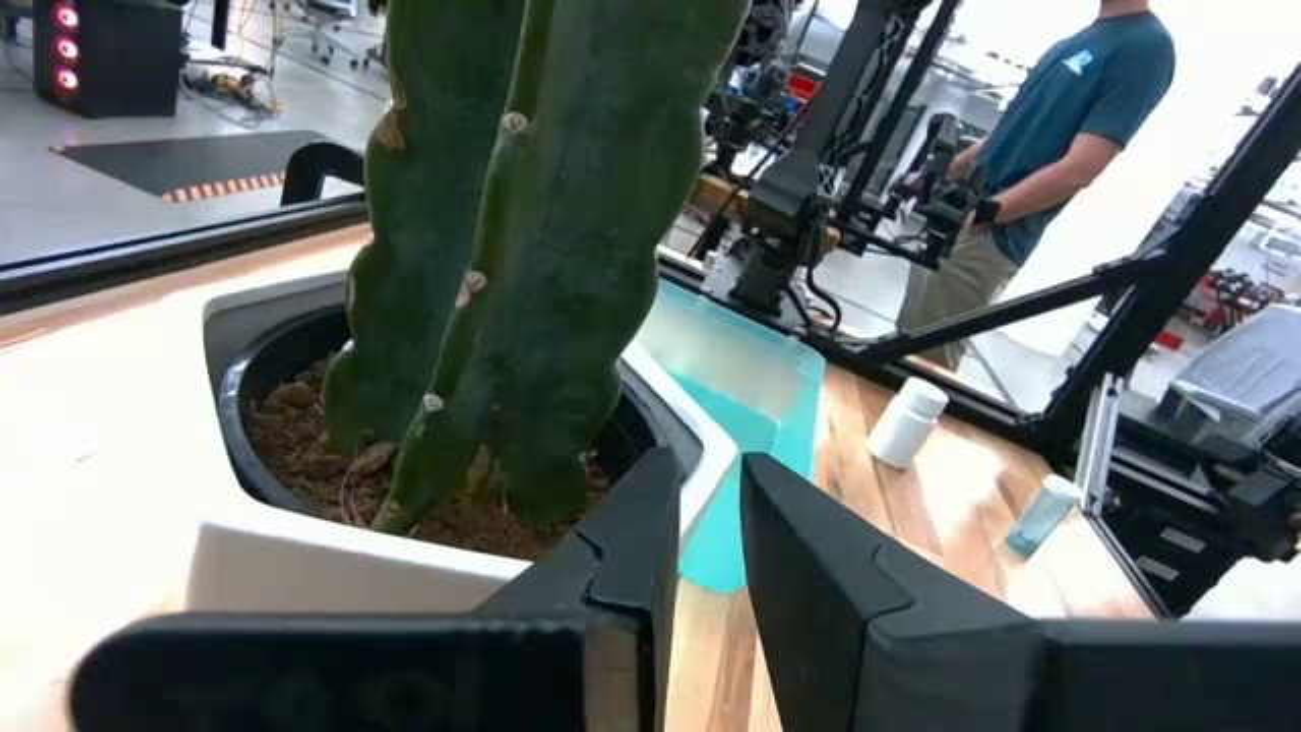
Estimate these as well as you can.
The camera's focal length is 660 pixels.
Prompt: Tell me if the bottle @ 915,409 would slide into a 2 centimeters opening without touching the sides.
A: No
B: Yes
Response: A

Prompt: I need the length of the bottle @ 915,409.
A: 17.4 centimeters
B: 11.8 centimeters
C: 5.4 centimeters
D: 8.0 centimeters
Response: D

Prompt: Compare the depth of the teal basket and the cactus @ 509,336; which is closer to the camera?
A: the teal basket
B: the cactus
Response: B

